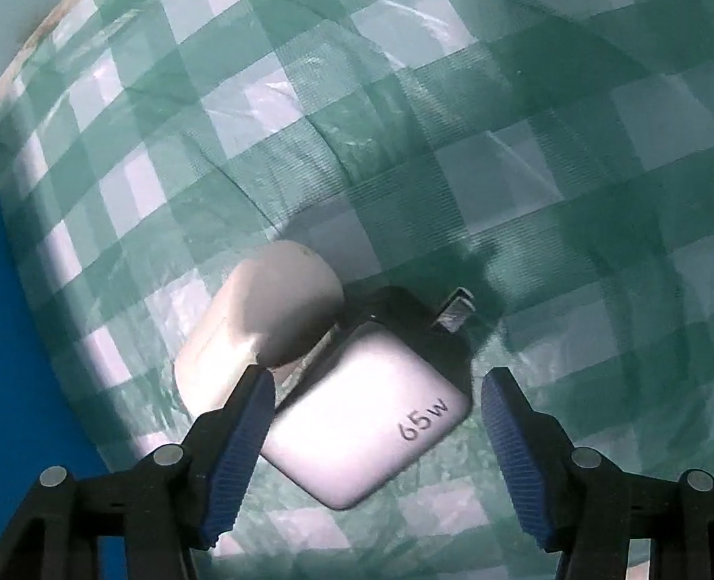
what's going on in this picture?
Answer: a dark two-fingered gripper is over a green and white checked cloth, with a black and white block marked 65w and a rounded off-white object lying between and near its fingers.
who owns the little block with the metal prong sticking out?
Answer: i can't tell who owns it from the photo.
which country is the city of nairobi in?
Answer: nairobi is in kenya.
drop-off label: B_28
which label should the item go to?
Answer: B_28
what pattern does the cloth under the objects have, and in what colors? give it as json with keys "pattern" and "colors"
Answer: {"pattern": "checkered", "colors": ["green", "white"]}
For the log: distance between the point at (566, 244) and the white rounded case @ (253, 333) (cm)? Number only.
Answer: 10.7
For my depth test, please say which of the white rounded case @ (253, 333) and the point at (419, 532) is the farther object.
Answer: point at (419, 532)
